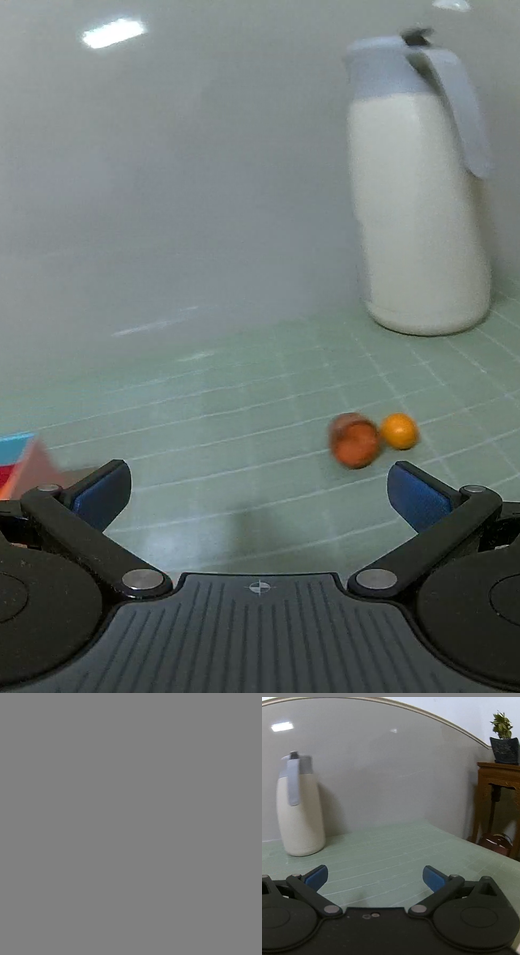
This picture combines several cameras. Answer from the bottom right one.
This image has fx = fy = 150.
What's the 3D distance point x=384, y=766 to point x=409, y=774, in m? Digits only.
0.122

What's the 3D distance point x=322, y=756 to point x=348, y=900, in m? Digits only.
0.431

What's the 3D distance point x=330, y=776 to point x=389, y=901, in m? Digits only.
0.411

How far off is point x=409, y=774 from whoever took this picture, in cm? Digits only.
58.4

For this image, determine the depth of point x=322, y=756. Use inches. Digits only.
16.0

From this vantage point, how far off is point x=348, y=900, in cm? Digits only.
21.1

